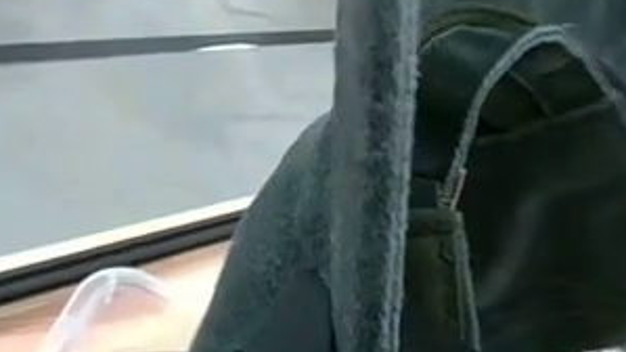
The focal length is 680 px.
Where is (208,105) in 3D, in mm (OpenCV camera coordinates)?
(-321, -212, 2059)

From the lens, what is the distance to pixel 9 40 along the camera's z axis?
6.046 feet

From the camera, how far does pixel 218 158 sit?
6.358 feet

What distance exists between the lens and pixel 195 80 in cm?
211.5

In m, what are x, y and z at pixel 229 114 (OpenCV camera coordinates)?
(-0.260, -0.189, 2.084)

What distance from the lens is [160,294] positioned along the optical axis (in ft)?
1.932

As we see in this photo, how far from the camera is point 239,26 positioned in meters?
2.426

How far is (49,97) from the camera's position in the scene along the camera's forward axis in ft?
5.853

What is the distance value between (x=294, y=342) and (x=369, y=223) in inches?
0.67

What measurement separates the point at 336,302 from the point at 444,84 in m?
0.058

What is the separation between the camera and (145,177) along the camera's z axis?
1758 mm

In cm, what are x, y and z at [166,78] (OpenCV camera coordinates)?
(-44.9, -29.6, 205.8)

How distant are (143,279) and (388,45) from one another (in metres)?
0.547

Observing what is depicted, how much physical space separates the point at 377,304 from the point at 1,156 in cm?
169.4

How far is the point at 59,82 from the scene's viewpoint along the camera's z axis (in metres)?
1.835

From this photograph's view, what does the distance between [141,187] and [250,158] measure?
0.376m

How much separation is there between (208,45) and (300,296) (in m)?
2.249

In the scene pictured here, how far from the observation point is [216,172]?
6.217ft
